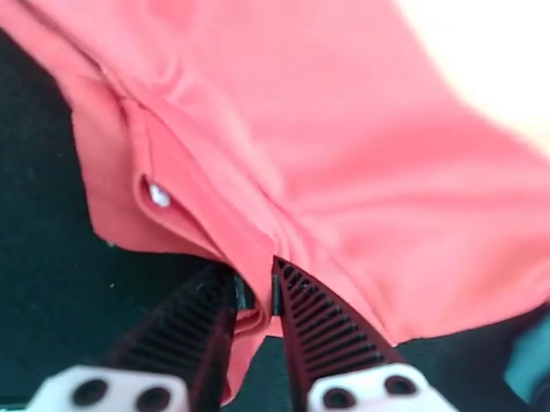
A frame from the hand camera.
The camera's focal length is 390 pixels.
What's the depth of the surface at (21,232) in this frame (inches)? 6.5 in
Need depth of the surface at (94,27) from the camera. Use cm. 12.2 cm
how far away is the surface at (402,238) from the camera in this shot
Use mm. 157 mm
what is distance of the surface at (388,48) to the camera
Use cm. 13.1 cm
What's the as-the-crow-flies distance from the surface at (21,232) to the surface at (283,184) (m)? 0.114 m
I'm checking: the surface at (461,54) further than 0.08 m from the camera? Yes
